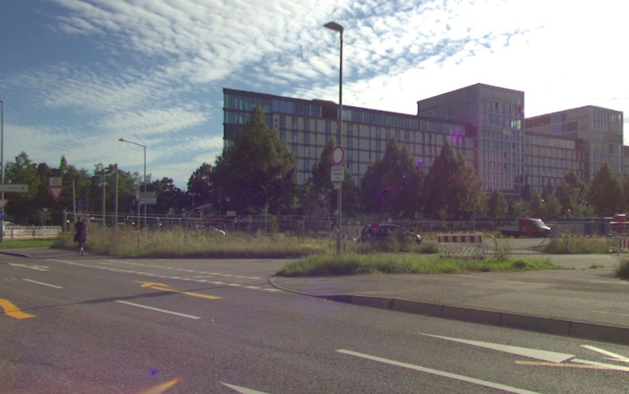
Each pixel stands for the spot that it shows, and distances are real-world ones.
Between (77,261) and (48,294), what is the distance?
13572mm

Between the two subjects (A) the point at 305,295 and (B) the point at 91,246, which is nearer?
(A) the point at 305,295

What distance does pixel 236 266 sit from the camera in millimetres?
22061

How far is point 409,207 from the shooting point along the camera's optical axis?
70.1 metres

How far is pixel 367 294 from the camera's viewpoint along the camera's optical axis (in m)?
9.97

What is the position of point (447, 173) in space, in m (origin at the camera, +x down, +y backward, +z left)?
(-3.25, -75.23, -18.58)

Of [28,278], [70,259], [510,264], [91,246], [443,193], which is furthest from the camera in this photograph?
[443,193]

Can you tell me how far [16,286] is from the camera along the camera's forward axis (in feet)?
44.0

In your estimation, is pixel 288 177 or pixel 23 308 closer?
pixel 23 308

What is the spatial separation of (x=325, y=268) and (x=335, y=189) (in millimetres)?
51218

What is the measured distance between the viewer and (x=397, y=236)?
33.7 m

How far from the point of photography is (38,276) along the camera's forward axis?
53.7 feet

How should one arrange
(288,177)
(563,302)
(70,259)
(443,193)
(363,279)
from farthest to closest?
(443,193) → (288,177) → (70,259) → (363,279) → (563,302)

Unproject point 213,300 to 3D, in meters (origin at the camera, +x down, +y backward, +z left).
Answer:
(1.88, -10.23, 1.88)

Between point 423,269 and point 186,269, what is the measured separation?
8.90 m

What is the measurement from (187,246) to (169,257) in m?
2.46

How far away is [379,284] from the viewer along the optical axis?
12.3 m

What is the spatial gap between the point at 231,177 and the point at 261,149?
4896mm

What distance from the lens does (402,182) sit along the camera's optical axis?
2738 inches

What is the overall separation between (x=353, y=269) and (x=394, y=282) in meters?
2.67

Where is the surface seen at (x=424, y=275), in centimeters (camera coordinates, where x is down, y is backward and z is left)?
(212, -1491, -307)

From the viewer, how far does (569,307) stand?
8067 millimetres

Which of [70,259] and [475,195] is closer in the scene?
[70,259]
